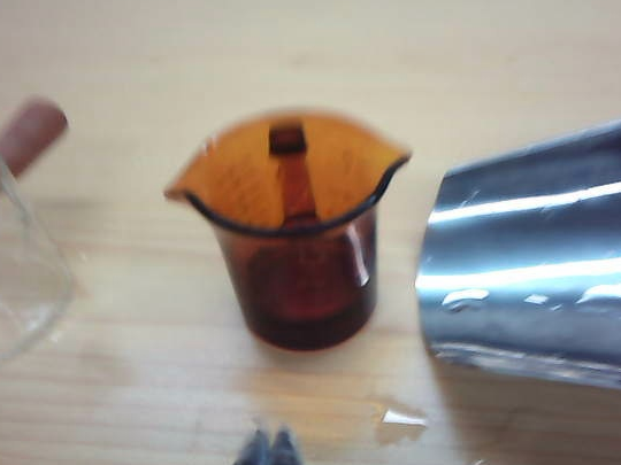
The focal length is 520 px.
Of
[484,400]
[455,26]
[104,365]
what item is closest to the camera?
[484,400]

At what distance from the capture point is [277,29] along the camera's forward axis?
0.366 metres

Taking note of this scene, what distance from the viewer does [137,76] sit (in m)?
0.333

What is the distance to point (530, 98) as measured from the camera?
277 millimetres

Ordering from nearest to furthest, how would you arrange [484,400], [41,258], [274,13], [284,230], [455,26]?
[284,230] < [484,400] < [41,258] < [455,26] < [274,13]

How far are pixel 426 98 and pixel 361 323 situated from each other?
0.157 m

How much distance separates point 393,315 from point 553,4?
292mm

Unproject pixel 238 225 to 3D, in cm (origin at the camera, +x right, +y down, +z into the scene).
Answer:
(-1.9, -0.2, 13.6)

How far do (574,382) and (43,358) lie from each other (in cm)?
17.5

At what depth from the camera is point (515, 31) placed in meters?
0.334

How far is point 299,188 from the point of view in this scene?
18.0 cm

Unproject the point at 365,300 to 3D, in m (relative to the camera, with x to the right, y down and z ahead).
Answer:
(0.018, 0.022, 0.172)

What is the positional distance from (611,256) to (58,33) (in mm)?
393

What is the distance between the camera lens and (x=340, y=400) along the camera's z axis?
6.36 inches

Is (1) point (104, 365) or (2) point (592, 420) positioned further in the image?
(1) point (104, 365)

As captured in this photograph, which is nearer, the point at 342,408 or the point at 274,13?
the point at 342,408

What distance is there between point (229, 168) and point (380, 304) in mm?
72

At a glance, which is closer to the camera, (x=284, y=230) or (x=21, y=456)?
(x=284, y=230)

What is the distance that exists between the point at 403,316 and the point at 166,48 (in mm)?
268

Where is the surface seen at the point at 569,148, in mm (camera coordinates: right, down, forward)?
(96, -31, 194)

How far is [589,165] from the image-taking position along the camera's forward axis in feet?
0.619

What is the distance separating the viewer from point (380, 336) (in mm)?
177

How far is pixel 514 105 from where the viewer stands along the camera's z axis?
27.3 cm
